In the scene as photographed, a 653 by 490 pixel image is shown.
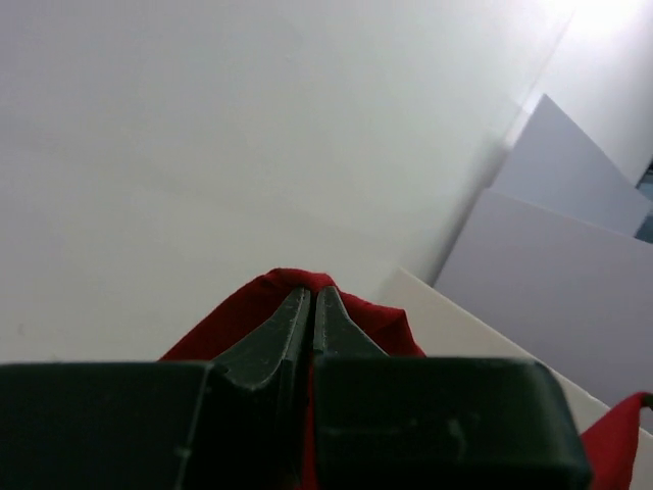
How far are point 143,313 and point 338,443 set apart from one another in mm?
924

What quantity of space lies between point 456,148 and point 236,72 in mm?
663

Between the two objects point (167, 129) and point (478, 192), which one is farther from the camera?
point (478, 192)

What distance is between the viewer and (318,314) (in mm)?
111

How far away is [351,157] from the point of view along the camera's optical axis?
95.2 centimetres

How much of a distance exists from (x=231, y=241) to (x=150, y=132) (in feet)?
0.919

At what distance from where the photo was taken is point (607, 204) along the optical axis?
1.647 metres

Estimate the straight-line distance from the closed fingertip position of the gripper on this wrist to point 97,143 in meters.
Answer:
0.695

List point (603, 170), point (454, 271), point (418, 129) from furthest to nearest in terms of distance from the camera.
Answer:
point (603, 170) → point (454, 271) → point (418, 129)

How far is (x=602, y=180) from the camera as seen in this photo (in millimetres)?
1546

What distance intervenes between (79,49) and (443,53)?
77.1 cm

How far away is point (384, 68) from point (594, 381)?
872 mm

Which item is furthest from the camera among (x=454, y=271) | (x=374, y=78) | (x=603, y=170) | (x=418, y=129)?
(x=603, y=170)

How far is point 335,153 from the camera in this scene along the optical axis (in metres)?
0.922

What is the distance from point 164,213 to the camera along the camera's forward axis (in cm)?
79.0

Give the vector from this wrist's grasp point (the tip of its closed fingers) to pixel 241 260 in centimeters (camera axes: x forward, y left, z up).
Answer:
(77.4, 19.8, -0.8)

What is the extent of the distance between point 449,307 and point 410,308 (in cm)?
12.9

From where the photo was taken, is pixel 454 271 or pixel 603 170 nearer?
pixel 454 271

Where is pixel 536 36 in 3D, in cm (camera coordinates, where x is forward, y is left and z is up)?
(110.9, -58.2, 60.3)

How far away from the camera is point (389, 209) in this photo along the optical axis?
1.092 metres

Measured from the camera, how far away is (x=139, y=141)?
0.713 metres

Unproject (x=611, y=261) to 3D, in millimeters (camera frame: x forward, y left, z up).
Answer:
(944, -677, -27)

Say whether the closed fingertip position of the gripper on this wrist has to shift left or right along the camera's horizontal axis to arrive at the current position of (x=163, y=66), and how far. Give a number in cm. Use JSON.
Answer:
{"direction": "left", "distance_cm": 28.0}

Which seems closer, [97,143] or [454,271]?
[97,143]

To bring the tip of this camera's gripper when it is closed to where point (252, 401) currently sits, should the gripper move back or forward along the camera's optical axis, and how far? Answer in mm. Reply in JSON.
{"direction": "back", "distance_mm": 103}

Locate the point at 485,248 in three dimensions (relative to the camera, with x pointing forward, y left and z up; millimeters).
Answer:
(1183, -464, 6)

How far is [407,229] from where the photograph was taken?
116.6cm
